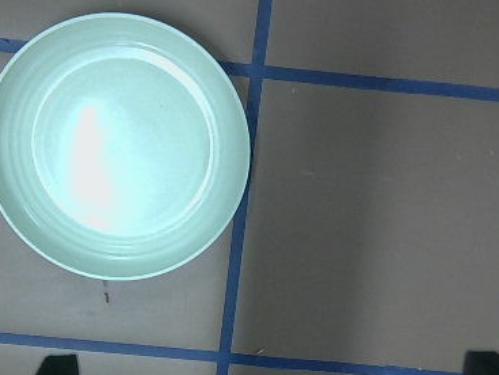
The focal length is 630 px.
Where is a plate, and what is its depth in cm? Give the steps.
Pixel: (114, 133)
Opposite edges: (115, 14), (115, 279)
Size in pixels = 279 - 14 = 265 px
True size ≈ 19.5 cm
Distance from the camera = focal length * true size / size in pixels = 630 * 19.5 / 265 = 46.4 cm
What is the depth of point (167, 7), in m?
0.46
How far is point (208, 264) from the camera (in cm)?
50.8
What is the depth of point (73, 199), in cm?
48.6
